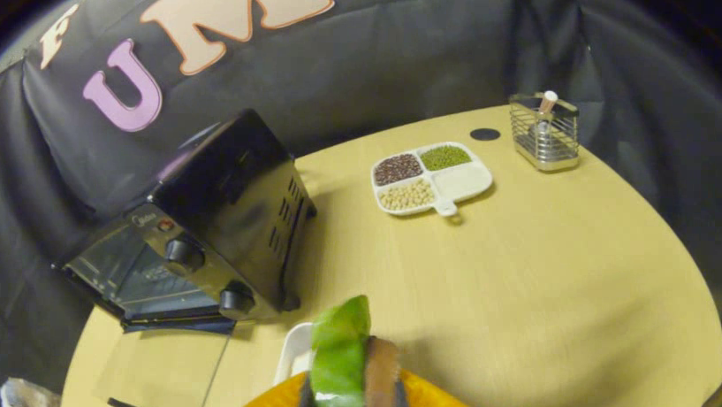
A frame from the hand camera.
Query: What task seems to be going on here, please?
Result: The gripper seems to be moving a green and brown item, possibly to or from the open toaster oven, though the exact goal isn't clear.
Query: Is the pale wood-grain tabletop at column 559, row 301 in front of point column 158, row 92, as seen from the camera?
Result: Yes.
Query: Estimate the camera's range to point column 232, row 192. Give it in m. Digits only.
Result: 0.261
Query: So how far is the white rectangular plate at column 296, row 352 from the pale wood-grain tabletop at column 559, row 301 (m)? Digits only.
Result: 0.243
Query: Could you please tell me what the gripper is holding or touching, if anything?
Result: The gripper seems to be holding something with a shiny green, leaf-like piece and a brown part beside it.
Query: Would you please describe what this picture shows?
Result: A light wooden table in front of dark fabric with large letters on it holds a black toaster oven with its door open, a divided white dish of beans, and a small wire basket, while a green and brown item is at the gripper in the foreground.
